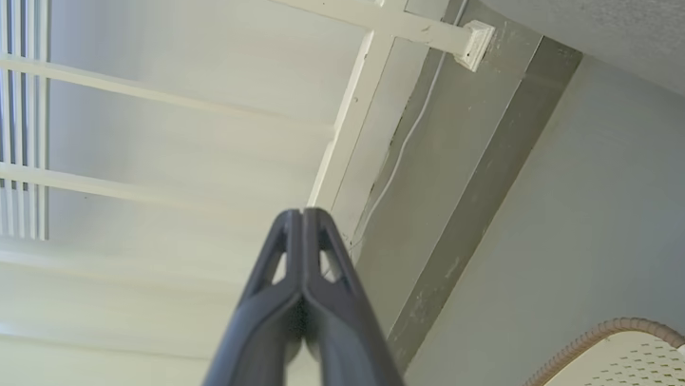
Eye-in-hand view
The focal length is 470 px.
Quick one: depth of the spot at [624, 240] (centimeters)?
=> Approximately 53.7 cm.
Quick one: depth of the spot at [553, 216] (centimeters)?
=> Approximately 62.8 cm.
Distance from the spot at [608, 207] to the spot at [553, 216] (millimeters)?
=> Approximately 76 mm.
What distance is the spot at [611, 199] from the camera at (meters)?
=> Approximately 0.558 m.
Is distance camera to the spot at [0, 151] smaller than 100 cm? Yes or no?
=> Yes.
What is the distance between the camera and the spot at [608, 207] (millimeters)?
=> Approximately 560 mm.
